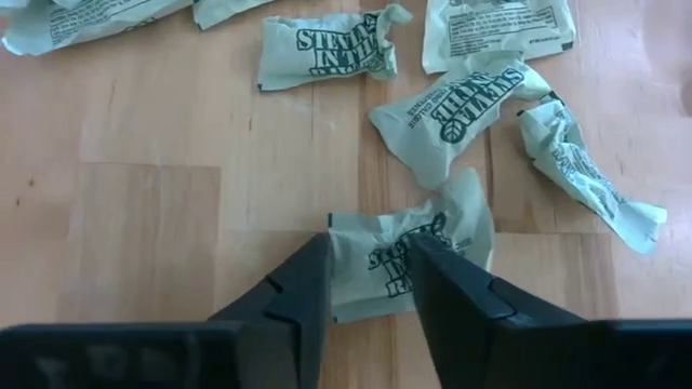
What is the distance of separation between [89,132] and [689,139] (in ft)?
0.626

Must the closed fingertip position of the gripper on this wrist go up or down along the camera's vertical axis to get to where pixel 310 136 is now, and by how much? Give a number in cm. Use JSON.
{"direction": "up", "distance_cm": 3.5}

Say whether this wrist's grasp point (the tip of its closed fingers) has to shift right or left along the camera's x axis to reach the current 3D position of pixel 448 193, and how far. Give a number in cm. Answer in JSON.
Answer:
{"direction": "right", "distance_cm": 1.9}

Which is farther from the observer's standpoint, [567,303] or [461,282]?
[567,303]

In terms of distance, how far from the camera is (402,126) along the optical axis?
0.101 m

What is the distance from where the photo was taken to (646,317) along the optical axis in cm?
10.9

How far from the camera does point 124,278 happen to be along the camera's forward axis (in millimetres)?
95

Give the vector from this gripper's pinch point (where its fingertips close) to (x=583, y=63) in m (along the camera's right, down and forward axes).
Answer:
(0.071, -0.062, 0.009)

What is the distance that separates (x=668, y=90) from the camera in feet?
0.396

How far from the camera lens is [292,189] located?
10.3 centimetres

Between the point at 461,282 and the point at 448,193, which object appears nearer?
the point at 461,282

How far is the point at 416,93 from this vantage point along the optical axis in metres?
0.111

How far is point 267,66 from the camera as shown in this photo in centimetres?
10.6

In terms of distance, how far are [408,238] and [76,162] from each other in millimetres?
95

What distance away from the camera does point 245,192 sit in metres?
0.101

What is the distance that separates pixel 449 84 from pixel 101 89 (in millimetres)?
102

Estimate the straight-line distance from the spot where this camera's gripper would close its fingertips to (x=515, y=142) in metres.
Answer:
0.055

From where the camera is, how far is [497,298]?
0.224 ft

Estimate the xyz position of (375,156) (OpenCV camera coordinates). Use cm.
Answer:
(0.9, -1.1, 10.4)

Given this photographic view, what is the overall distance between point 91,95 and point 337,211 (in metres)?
0.078

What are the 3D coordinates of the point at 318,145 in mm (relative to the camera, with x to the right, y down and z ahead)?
(-7, -14, 103)

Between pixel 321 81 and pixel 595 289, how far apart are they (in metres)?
0.104

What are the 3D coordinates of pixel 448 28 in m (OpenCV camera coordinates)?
(0.033, -0.051, 0.110)

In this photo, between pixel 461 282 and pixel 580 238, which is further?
pixel 580 238
